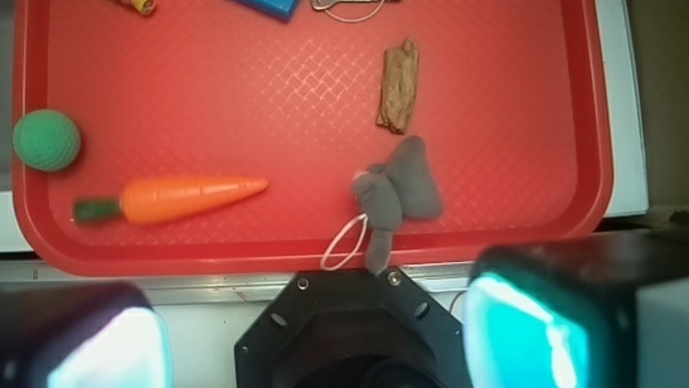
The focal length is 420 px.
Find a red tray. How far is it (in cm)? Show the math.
Position in the image: (204, 86)
Endpoints: (15, 67), (600, 54)
Size in pixels = sqrt((600 - 15)**2 + (67 - 54)**2) = 585 px
Real size ~ 40.7 cm
Depth = focal length * real size / size in pixels = 420 * 40.7 / 585 = 29.2 cm
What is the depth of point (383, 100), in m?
0.284
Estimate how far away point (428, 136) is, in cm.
28.8
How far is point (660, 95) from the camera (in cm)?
27.9
